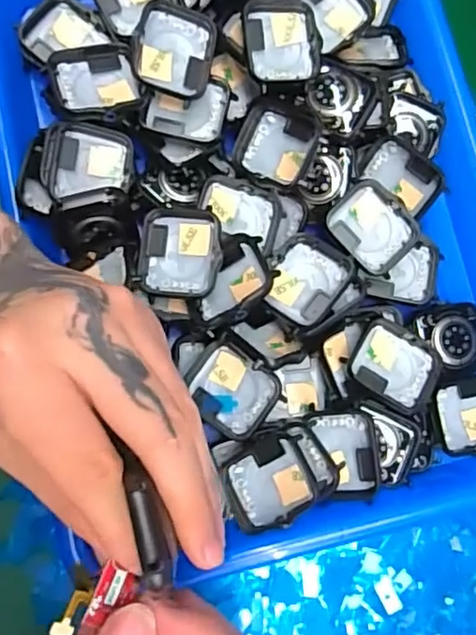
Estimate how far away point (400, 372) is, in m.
0.293
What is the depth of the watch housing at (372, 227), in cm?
30.9
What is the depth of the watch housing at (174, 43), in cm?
29.8
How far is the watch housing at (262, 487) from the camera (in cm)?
28.3
